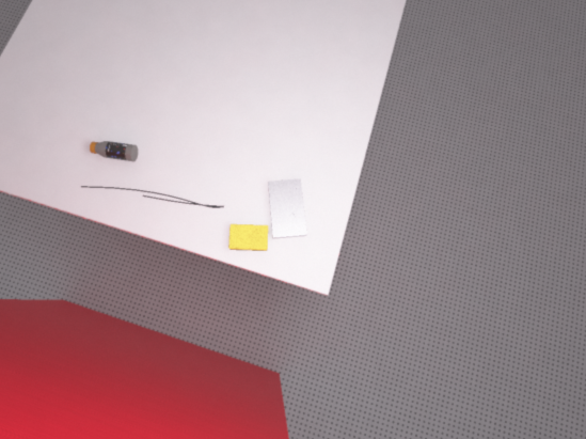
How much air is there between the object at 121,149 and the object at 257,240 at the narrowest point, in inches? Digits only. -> 12
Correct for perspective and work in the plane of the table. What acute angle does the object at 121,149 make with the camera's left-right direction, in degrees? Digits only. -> 8
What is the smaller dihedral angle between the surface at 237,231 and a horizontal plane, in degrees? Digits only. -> 0
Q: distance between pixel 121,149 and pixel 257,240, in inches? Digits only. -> 16
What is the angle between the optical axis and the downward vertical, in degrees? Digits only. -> 13
